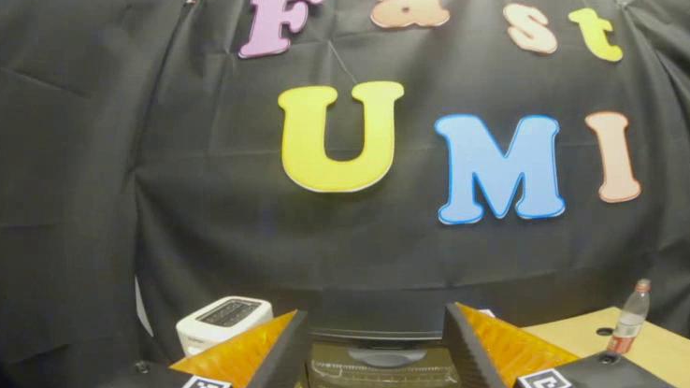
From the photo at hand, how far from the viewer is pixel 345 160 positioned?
2.577ft

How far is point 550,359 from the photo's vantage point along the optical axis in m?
0.073

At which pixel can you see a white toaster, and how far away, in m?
(224, 322), 0.498 m

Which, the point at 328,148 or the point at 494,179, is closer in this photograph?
the point at 494,179

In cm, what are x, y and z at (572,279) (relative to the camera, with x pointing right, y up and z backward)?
(63.5, -28.8, -63.5)

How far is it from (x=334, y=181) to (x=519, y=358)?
27.73 inches

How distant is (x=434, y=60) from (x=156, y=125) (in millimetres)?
957

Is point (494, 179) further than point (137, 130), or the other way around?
point (137, 130)

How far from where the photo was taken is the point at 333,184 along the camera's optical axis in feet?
2.527

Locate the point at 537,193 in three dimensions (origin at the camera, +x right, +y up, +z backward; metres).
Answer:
(0.511, -0.004, -0.682)

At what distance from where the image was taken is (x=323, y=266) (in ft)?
2.509

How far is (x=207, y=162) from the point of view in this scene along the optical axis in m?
0.841

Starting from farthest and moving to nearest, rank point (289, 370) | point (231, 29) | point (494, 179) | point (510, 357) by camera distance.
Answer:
point (231, 29)
point (494, 179)
point (289, 370)
point (510, 357)

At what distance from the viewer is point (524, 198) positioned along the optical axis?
0.688 meters

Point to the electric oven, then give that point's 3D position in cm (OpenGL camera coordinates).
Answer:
[381, 368], at (5.1, -31.4, -39.5)

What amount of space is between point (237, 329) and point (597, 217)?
95.3 centimetres

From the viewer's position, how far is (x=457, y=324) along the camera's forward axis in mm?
123

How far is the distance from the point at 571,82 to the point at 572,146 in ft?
0.820

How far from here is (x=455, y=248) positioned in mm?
712
